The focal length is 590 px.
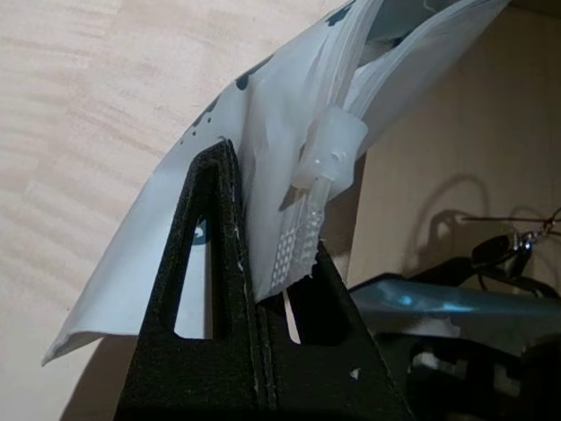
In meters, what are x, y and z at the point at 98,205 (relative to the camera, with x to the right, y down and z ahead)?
(-0.070, -0.002, 0.217)

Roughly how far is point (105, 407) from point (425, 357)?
2.326ft

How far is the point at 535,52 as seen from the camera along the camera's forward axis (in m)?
1.44

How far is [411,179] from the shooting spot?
1.19m

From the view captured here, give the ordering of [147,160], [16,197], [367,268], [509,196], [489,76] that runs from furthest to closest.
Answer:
1. [489,76]
2. [509,196]
3. [367,268]
4. [147,160]
5. [16,197]

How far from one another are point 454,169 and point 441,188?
0.06m

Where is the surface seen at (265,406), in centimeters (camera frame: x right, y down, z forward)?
(-0.2, 2.4, 7.4)

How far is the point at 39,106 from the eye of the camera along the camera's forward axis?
0.759 ft

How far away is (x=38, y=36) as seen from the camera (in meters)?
0.25

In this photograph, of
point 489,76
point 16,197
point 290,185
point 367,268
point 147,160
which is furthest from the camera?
point 489,76

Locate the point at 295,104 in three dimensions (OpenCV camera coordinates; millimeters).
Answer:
(3, -20, 111)

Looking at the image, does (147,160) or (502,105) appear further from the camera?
(502,105)

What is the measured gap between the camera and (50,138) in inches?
8.87

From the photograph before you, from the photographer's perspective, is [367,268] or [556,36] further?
[556,36]

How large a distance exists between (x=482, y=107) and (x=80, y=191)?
48.63 inches

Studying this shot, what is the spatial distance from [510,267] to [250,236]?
57.6 centimetres

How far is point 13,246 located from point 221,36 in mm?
137

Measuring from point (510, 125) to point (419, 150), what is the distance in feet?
0.76

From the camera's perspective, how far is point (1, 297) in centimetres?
19.2

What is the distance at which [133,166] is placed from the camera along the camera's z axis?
9.01 inches

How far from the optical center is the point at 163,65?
0.26 meters

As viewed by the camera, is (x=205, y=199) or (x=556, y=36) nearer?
(x=205, y=199)

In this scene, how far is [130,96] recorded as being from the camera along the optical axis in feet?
0.80
